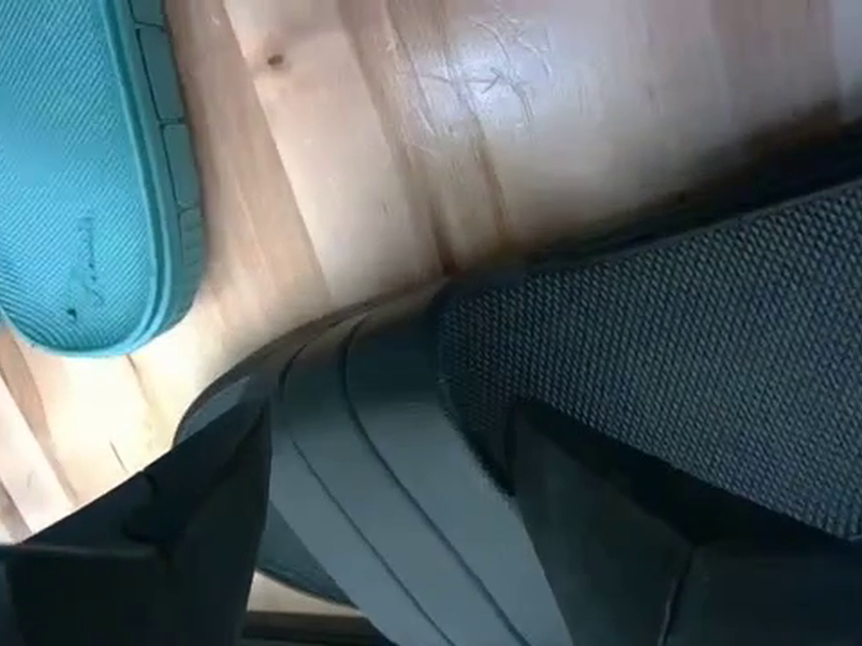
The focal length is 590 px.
[request] If this photo were flipped horizontally, left to right, would the textured strap located at (x=710, y=341) be on the right or left side of the slide located at (x=387, y=431)?
a: right
b: left
[reply] b
[request] In a selfie-style mirrored version of this photo, is the textured strap located at (x=710, y=341) on the left side?
a: no
b: yes
[reply] b
